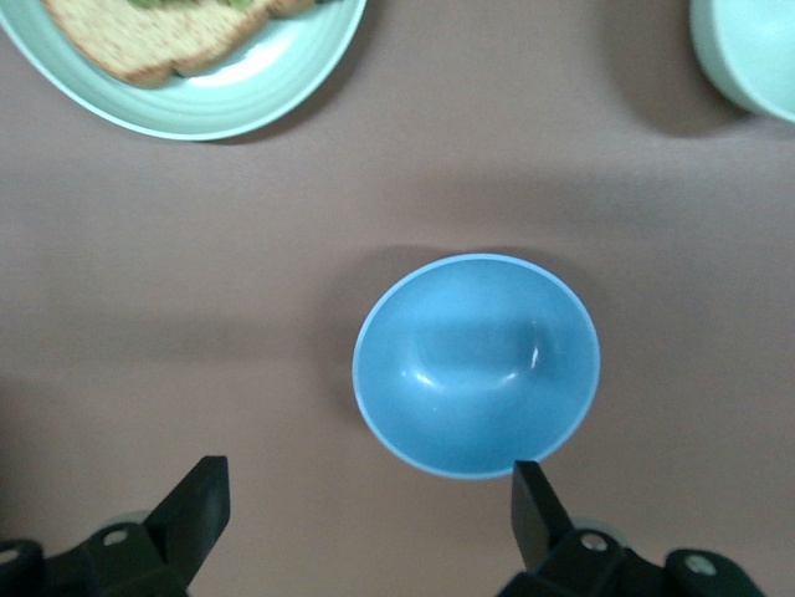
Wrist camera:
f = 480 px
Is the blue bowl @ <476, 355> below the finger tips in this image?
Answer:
No
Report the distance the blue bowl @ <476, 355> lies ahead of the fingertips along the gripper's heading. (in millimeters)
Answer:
158 mm
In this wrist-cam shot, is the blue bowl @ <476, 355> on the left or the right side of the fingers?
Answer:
Right
